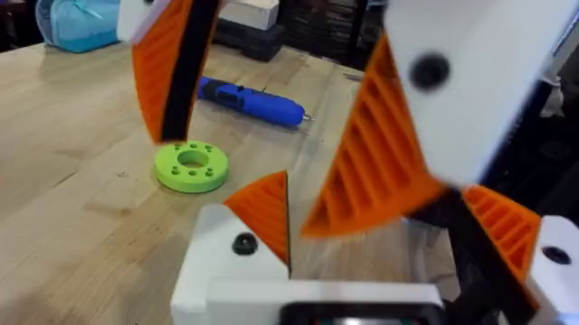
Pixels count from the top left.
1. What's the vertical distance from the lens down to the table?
10.7 in
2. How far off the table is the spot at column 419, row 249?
0.0 in
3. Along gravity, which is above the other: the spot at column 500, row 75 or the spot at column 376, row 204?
The spot at column 500, row 75
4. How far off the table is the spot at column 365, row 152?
8.7 in
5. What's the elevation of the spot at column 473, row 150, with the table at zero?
9.6 in
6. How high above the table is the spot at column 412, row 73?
9.9 in
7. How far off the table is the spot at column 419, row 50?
10.1 in
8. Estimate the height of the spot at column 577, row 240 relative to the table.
7.5 in
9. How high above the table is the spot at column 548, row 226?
7.4 in
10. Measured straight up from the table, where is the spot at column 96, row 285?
0.0 in
